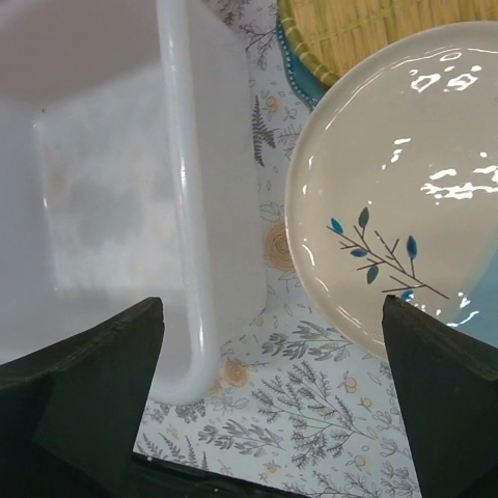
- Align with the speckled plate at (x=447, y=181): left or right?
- Right!
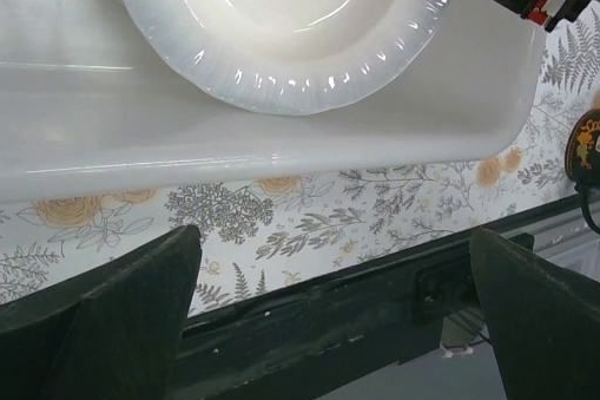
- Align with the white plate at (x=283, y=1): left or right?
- Left!
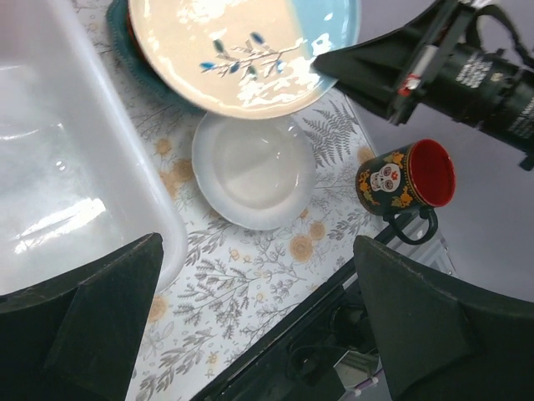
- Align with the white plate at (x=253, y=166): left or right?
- Left!
